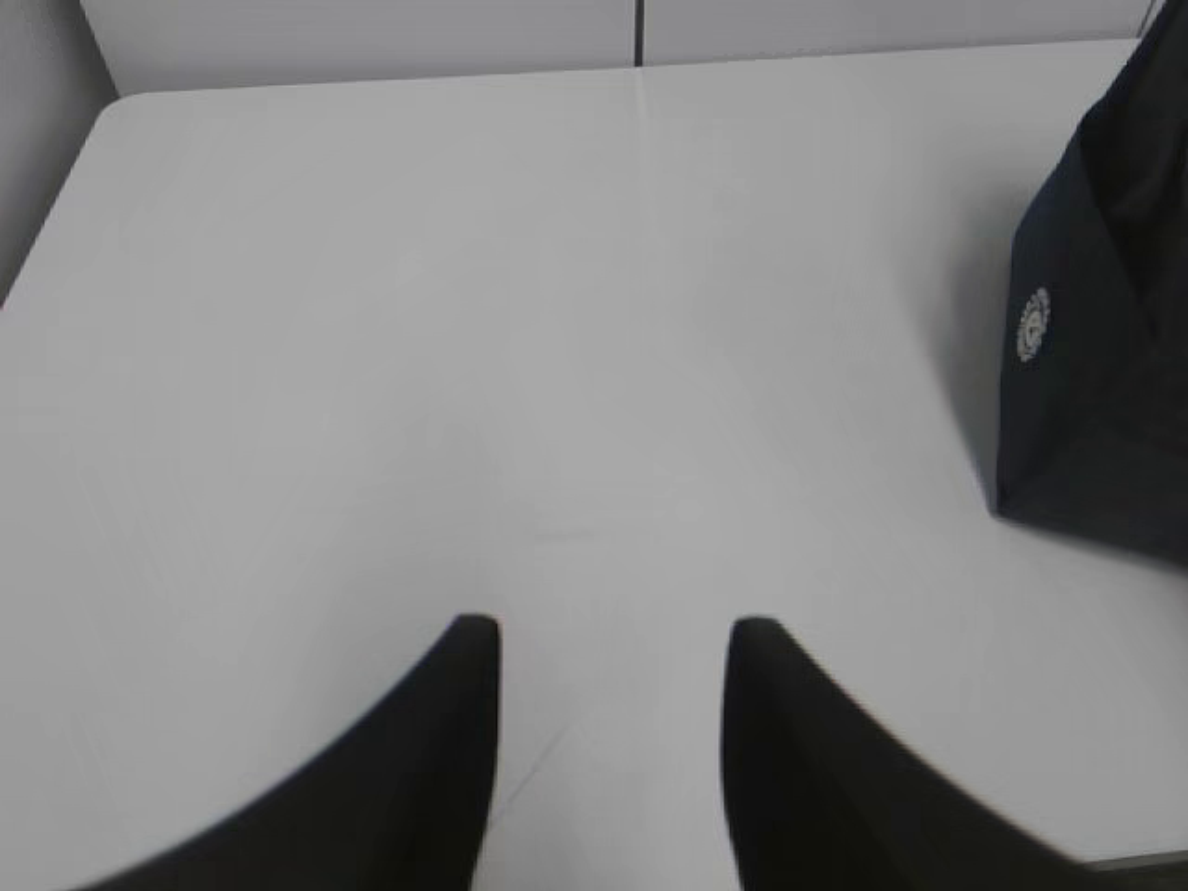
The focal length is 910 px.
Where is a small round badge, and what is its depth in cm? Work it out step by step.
Location: (1034, 322)
Opposite edges: (1020, 361), (1045, 287)
Apparent span = √((1045 − 1020)² + (361 − 287)²) = 78 px
Real span ≈ 3.5 cm
Depth = focal length × real span ÷ apparent span = 910 × 3.5 ÷ 78 = 40.8 cm
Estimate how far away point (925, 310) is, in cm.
51.3
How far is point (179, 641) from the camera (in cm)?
37.7
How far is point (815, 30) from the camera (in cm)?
71.0
